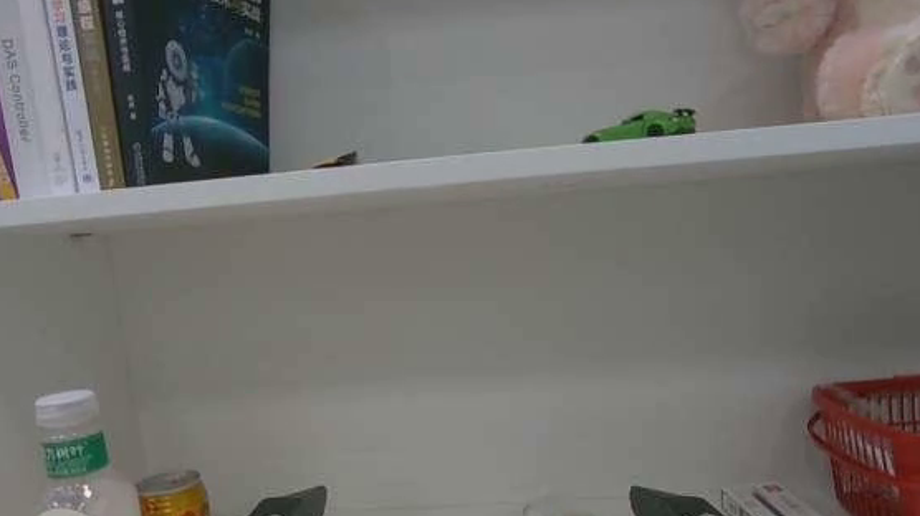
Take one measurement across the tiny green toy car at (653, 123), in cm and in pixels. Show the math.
Real size ≈ 6.3 cm
Edge pixels: (603, 128), (695, 119)
Size in pixels = sqrt((695 - 603)^2 + (128 - 119)^2) = 92 px
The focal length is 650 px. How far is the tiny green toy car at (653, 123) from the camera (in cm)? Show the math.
Distance = focal length * real size / size in pixels = 650 * 6.3 / 92 = 44.5 cm
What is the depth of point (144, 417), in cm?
72.4
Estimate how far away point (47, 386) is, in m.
0.58
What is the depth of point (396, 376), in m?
0.69
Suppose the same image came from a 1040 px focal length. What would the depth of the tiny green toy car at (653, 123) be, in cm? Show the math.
Distance = focal length * real size / size in pixels = 1040 * 6.3 / 92 = 71.2 cm
